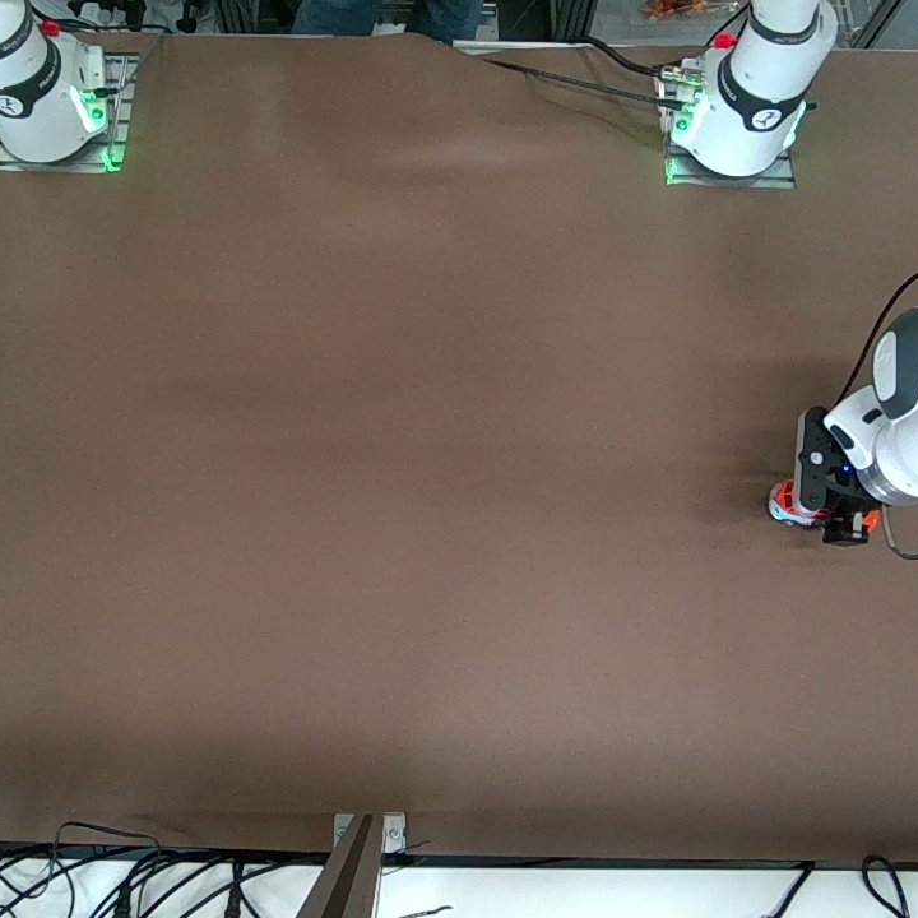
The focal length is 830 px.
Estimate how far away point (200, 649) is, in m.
1.024
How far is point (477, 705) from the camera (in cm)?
100.6
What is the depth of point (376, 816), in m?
0.968
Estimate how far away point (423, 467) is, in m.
1.100
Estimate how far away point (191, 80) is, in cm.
130.9
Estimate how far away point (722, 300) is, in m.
1.176
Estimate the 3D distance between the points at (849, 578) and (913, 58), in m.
0.864
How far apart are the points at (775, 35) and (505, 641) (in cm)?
82.2
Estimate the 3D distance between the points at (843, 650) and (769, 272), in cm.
53.1
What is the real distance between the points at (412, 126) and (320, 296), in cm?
30.9
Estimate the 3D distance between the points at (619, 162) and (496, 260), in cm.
26.0
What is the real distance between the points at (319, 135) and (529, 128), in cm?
31.6
